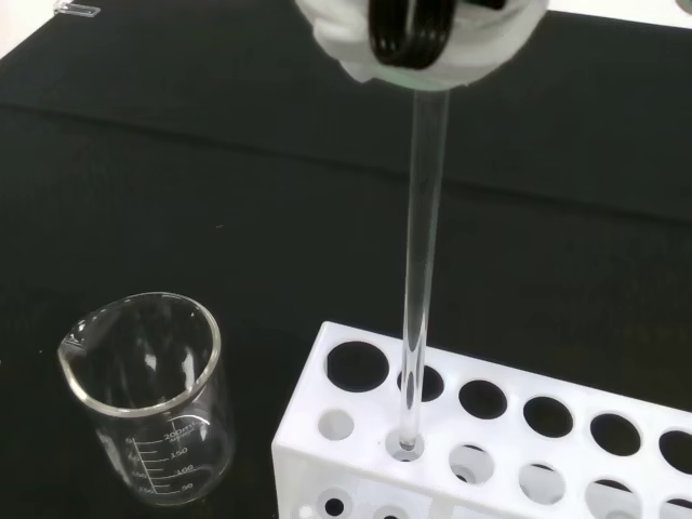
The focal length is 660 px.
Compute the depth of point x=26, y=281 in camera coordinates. Approximately 0.45 m.
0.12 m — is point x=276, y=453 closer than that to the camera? No.
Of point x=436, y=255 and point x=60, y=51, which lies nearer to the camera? Closer: point x=436, y=255
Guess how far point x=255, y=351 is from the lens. Its depth is about 0.41 m.
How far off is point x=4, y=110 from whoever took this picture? The depth is 0.59 m.
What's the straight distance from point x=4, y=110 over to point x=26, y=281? roughly 0.22 m
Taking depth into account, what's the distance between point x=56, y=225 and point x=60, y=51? About 0.26 m.
